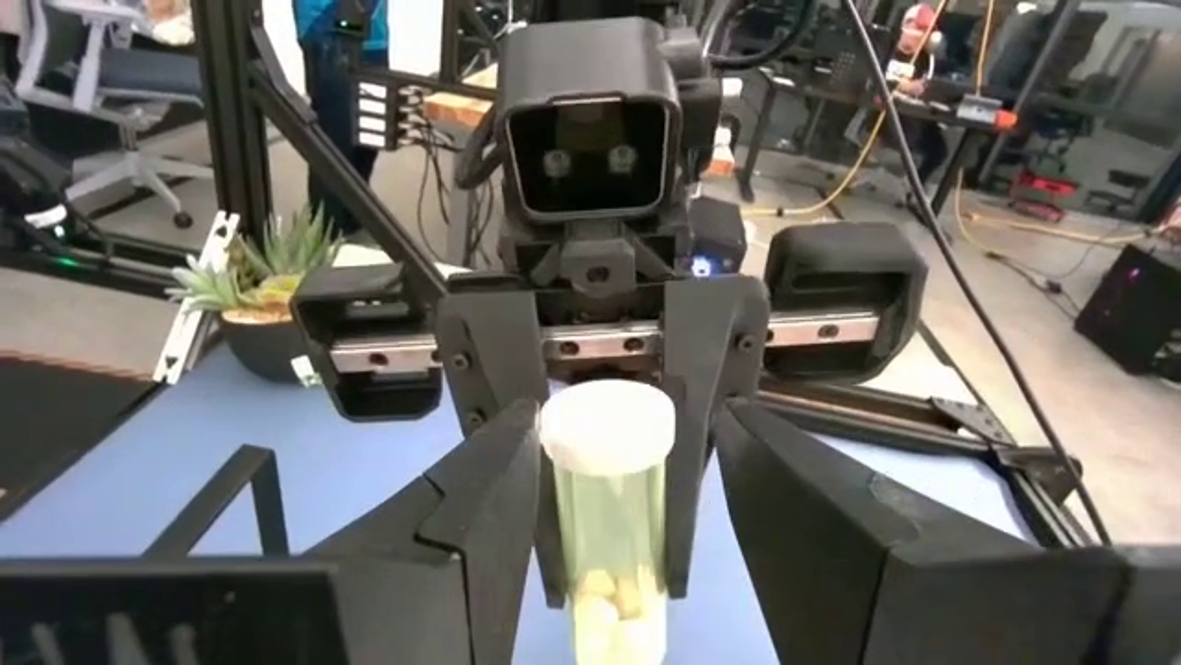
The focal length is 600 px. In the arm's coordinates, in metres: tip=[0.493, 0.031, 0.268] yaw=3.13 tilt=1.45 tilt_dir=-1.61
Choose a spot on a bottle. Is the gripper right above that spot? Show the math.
Bottle: at (606, 499)
Where the gripper would land: (642, 438)
Error right in the picture: about -0.005 m
Error up in the picture: about -0.006 m
Picture right, in the arm's axes = (cos(yaw), sin(yaw)) = (cos(3.13), sin(3.13)) = (-1.000, 0.012)
Picture up, in the arm's axes = (-sin(yaw), cos(yaw)) = (-0.012, -1.000)
Move = error right * picture right + error up * picture up = -0.005 * (-1.000, 0.012) + (-0.006) * (-0.012, -1.000) = (0.005, 0.006) m
Target = tip + move = (0.493, 0.031) + (0.005, 0.006) = (0.498, 0.037) m
Distance to move = sqrt(0.005^2 + 0.006^2) = 0.008 m
Lined up (within 0.02 m)? 0.008 < 0.02, so yes
